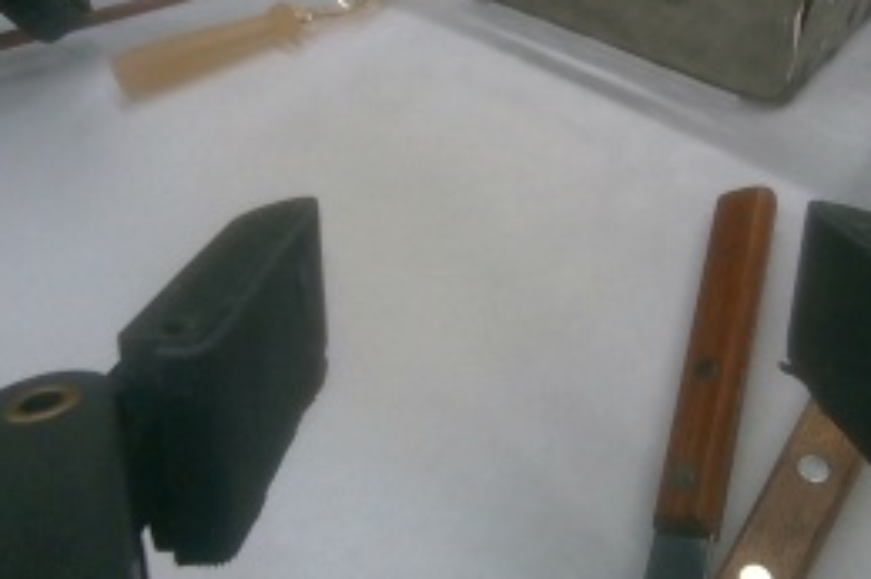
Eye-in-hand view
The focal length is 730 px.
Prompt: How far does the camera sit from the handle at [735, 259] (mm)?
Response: 189

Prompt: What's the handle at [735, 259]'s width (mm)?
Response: 13

